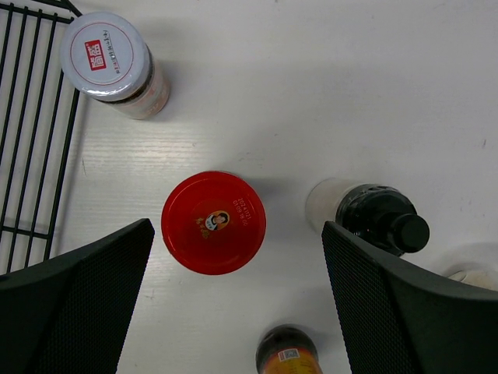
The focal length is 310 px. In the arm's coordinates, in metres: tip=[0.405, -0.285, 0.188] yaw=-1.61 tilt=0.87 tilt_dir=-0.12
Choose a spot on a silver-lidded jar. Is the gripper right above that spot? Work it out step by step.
Silver-lidded jar: pixel (105, 57)
Spot straight below the gripper: (233, 216)
Offset right in the picture ≈ -0.091 m
Offset up in the picture ≈ 0.110 m
Picture right, in the arm's axes = (cos(yaw), sin(yaw)) = (cos(-1.61), sin(-1.61)) = (-0.039, -0.999)
Picture up, in the arm's axes = (-sin(yaw), cos(yaw)) = (0.999, -0.039)
Move = offset right × picture right + offset up × picture up = -0.091 × (-0.039, -0.999) + 0.110 × (0.999, -0.039) = (0.113, 0.087) m
Goal = tip + move = (0.405, -0.285) + (0.113, 0.087) = (0.518, -0.198) m
Distance to move = √(0.113² + 0.087²) = 0.143 m
Lined up (within 0.02 m)? 0.143 ≥ 0.02, so no
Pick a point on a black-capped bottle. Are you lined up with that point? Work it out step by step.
Black-capped bottle: pixel (375, 219)
Spot straight below the gripper: (233, 216)
Offset right in the picture ≈ 0.096 m
Offset up in the picture ≈ -0.002 m
Picture right, in the arm's axes = (cos(yaw), sin(yaw)) = (cos(-1.61), sin(-1.61)) = (-0.039, -0.999)
Picture up, in the arm's axes = (-sin(yaw), cos(yaw)) = (0.999, -0.039)
Move = offset right × picture right + offset up × picture up = 0.096 × (-0.039, -0.999) + (-0.002) × (0.999, -0.039) = (-0.006, -0.096) m
Goal = tip + move = (0.405, -0.285) + (-0.006, -0.096) = (0.399, -0.381) m
Distance to move = √((-0.006)² + (-0.096)²) = 0.096 m
Lined up (within 0.02 m)? 0.096 ≥ 0.02, so no
